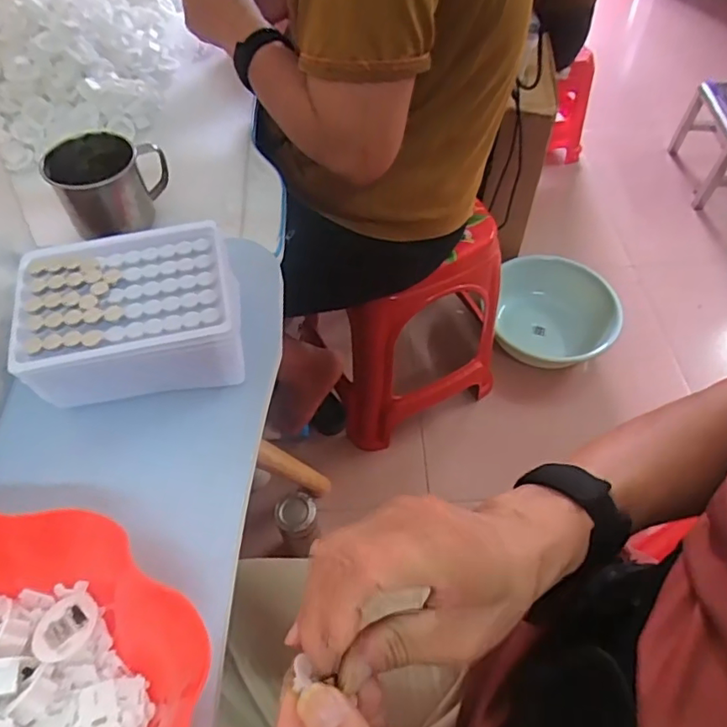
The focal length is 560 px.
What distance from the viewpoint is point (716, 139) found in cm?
188.0

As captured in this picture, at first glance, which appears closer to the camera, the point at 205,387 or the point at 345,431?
the point at 205,387

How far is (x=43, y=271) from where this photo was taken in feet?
1.198

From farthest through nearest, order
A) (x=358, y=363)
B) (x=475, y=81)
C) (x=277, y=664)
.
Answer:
(x=358, y=363)
(x=475, y=81)
(x=277, y=664)

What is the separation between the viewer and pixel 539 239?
1877mm

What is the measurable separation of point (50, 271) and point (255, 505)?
77.9 cm

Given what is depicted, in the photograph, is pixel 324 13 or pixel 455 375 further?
pixel 455 375

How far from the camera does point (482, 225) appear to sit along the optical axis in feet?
2.981

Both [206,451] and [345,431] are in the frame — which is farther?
[345,431]

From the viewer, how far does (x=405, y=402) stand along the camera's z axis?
3.462ft

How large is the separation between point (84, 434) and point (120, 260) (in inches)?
4.79

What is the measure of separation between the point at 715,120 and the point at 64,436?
2.200m

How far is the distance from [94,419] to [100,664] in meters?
0.158

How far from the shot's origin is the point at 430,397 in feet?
3.549

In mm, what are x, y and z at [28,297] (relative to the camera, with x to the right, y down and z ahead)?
(-214, -42, 357)

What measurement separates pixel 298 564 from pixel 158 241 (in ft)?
0.996

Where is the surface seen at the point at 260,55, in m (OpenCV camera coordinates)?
(-0.103, -0.310, 0.558)

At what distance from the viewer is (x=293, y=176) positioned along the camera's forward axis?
2.277ft

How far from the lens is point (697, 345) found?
139.8 cm

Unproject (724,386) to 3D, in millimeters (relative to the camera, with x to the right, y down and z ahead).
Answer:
(257, 16, 396)

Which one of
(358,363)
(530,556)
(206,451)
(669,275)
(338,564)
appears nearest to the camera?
(338,564)

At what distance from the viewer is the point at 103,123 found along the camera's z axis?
2.081ft

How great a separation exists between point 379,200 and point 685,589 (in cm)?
50.3
